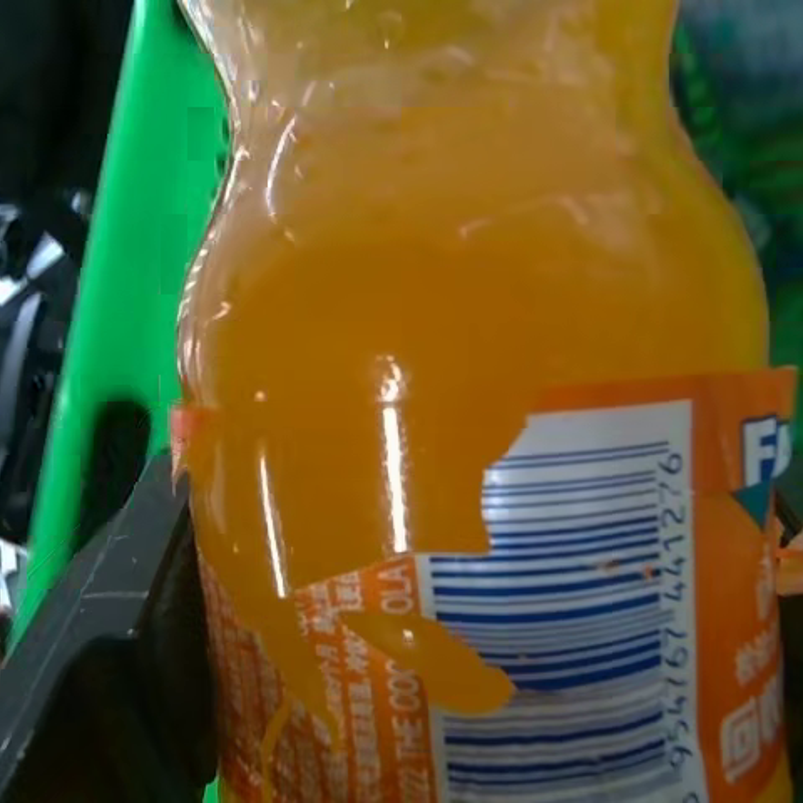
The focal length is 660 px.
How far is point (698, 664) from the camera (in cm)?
5.9
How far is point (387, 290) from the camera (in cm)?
5.8
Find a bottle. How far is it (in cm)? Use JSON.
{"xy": [437, 358], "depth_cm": 5.6}
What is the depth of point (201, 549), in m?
0.066
